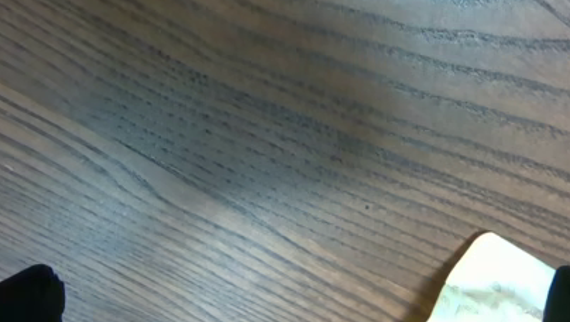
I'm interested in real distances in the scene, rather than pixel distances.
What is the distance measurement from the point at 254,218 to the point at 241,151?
30mm

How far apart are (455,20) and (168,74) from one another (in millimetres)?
102

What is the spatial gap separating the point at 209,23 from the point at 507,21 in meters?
0.103

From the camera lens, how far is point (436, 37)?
15.6 cm

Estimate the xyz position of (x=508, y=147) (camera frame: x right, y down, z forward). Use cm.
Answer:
(8.6, -0.5, 17.3)

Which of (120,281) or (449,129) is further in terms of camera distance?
(120,281)

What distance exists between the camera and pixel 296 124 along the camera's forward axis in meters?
0.172

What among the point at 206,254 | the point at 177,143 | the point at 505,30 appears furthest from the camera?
the point at 206,254

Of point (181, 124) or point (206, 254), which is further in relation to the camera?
point (206, 254)

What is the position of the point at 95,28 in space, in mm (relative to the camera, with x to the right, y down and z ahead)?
(-66, -46, 158)

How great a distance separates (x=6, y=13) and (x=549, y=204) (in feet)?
0.711

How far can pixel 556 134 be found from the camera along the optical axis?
0.170m

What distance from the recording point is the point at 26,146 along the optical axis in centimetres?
17.9

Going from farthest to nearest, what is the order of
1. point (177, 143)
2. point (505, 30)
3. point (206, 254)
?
point (206, 254) > point (177, 143) > point (505, 30)

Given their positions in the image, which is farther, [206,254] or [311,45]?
[206,254]

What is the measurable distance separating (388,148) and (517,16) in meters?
0.065

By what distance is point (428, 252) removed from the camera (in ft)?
0.640

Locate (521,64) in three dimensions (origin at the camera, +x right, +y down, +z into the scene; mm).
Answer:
(85, -35, 159)

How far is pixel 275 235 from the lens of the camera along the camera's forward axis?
19.3cm

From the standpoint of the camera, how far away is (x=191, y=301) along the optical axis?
8.28 inches

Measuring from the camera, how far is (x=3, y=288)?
0.270 feet

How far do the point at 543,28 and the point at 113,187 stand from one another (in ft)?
0.561

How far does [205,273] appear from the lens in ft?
0.666
